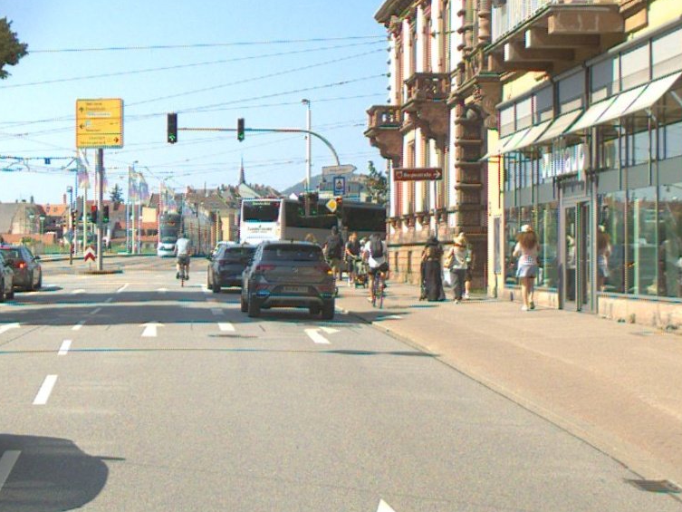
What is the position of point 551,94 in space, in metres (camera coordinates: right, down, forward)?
(4.52, -3.31, 32.08)

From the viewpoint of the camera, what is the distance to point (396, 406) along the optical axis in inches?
543

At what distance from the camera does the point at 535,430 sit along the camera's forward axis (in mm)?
12613

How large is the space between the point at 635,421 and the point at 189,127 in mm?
46487

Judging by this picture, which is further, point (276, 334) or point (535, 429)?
point (276, 334)

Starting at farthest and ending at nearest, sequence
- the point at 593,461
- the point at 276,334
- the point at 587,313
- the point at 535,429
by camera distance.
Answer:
1. the point at 587,313
2. the point at 276,334
3. the point at 535,429
4. the point at 593,461

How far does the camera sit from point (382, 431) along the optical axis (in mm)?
11914

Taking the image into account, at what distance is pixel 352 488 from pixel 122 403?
15.5ft

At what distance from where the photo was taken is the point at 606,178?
28421mm

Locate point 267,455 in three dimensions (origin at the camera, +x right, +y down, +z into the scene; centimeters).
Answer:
(-53, 137, 1053)

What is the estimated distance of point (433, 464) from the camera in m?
10.2

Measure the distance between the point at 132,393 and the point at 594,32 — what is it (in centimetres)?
1733

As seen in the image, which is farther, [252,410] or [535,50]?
[535,50]

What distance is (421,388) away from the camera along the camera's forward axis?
15.7m

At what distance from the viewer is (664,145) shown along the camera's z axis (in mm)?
25301

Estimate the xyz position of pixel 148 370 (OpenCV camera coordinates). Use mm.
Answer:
(-2245, 1265, 16905)

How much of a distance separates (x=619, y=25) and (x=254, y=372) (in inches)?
524

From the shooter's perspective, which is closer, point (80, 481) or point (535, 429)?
point (80, 481)

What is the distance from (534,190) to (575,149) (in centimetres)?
425

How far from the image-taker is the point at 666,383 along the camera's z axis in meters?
15.9

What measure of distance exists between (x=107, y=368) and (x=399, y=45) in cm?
4097

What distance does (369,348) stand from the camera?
20905 millimetres

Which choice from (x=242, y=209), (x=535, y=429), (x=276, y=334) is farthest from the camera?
(x=242, y=209)
